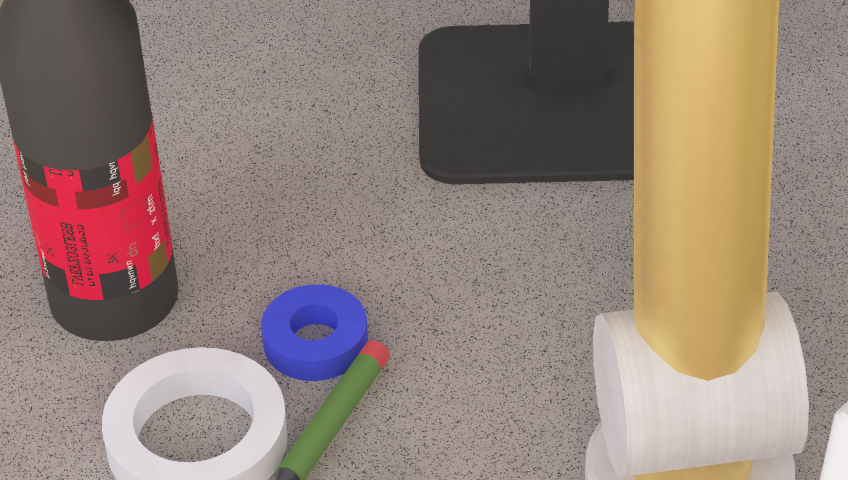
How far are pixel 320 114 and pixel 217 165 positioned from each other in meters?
0.090

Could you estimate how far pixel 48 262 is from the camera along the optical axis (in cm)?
138.4

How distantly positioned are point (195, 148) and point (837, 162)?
0.462 meters

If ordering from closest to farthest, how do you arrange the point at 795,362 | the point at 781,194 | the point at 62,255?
the point at 795,362, the point at 62,255, the point at 781,194

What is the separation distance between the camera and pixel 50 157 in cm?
130.5

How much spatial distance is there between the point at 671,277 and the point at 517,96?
0.433 metres

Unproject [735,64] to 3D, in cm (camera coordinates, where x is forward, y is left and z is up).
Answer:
(108.2, -15.8, 8.9)

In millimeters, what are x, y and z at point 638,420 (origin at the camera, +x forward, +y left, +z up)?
(1189, -120, -101)

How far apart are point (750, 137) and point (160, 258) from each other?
1.481 ft

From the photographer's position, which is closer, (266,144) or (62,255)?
(62,255)

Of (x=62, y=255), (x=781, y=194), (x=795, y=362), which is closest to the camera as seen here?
(x=795, y=362)

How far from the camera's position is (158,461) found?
1313mm

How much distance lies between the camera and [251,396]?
1348mm

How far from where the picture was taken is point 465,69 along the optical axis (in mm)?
1591

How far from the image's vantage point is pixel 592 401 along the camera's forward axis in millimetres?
1369

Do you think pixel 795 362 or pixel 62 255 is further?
pixel 62 255

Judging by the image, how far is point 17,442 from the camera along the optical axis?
1358mm

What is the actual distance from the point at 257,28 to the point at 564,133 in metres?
0.269

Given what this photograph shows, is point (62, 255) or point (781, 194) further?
point (781, 194)

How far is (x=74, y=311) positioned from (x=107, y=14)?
0.767 feet

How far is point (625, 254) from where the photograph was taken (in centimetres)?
146.3

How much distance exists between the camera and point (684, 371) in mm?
1190

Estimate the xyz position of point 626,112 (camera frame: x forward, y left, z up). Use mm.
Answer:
(1552, -147, 93)
